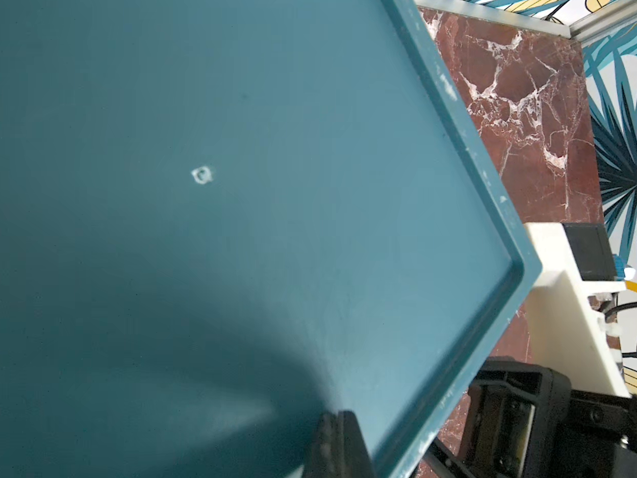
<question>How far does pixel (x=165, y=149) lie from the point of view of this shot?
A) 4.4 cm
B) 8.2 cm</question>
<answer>B)</answer>
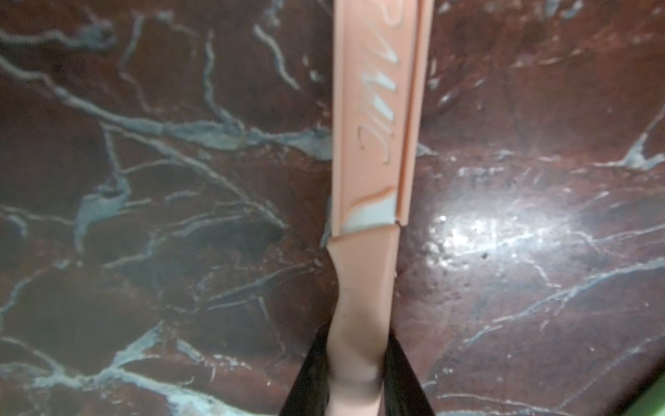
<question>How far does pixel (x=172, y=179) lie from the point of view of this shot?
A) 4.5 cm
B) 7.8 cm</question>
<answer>B)</answer>
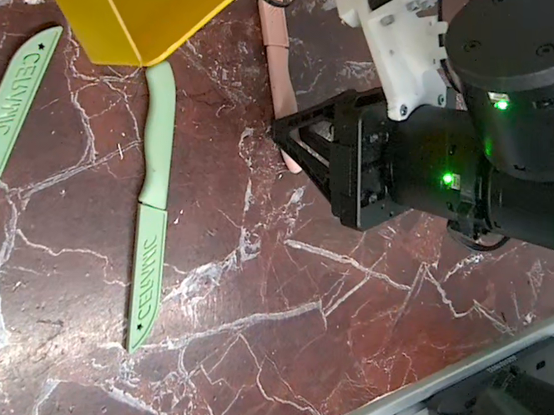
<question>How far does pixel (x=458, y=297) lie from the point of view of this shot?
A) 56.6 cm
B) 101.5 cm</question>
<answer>A)</answer>
